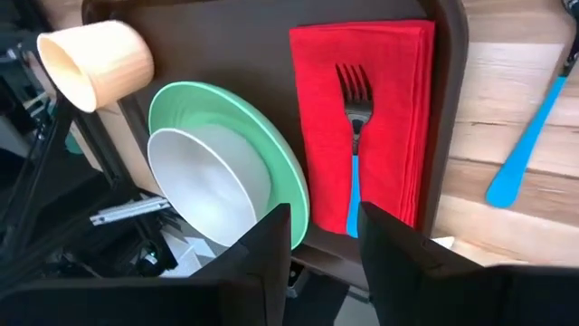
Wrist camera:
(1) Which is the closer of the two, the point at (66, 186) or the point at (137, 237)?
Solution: The point at (66, 186) is nearer.
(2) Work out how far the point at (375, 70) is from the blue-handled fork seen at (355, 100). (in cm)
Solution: ~3.2 cm
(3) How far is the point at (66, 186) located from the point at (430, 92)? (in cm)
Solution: 74.2 cm
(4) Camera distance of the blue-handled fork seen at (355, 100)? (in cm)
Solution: Somewhere near 25.0 cm.
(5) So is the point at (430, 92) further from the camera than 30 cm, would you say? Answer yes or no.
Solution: no
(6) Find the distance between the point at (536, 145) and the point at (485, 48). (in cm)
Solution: Close to 8.0 cm.
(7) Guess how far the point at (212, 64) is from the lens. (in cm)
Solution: The point at (212, 64) sits about 32.7 cm away.
